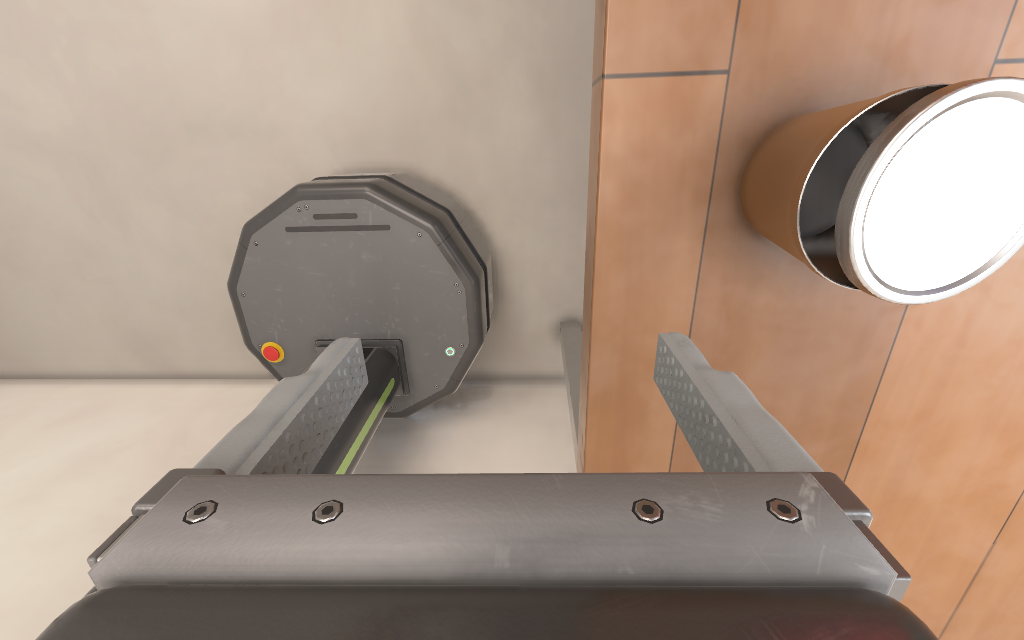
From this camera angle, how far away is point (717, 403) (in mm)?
115

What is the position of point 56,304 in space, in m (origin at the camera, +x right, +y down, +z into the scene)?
(-1.245, -0.042, 1.168)

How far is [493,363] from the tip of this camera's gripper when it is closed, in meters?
1.019

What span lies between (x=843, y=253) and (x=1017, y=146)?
75mm

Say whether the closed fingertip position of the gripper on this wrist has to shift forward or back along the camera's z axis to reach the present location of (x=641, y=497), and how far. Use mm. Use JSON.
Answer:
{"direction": "back", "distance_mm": 94}

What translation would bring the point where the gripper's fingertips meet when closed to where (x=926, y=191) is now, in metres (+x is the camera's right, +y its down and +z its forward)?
(0.176, -0.069, 0.017)

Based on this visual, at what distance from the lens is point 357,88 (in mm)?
924

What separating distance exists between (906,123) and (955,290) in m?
0.088

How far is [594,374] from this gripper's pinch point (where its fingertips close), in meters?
0.170

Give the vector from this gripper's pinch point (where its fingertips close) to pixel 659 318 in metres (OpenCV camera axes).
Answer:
(0.104, -0.016, 0.135)

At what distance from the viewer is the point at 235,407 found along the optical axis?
1102 millimetres

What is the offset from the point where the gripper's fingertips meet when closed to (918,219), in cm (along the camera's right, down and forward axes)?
(17.7, -5.8, 2.2)

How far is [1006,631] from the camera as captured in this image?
1.335ft

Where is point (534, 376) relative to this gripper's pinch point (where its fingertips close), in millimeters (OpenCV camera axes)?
(64, 142, 1022)

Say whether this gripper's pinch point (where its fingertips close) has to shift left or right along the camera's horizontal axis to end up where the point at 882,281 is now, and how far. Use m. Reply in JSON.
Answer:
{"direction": "right", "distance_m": 0.170}

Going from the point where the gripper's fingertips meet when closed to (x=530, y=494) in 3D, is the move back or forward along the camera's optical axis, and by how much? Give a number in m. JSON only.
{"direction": "back", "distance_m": 0.093}

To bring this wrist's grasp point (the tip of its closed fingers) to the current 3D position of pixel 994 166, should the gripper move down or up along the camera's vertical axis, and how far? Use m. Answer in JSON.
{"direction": "up", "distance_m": 0.079}

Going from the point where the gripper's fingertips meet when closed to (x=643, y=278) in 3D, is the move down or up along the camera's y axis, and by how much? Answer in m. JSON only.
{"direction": "up", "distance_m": 0.043}

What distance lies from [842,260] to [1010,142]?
0.074 metres

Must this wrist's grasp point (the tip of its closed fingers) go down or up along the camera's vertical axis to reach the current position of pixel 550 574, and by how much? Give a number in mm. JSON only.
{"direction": "down", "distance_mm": 19}
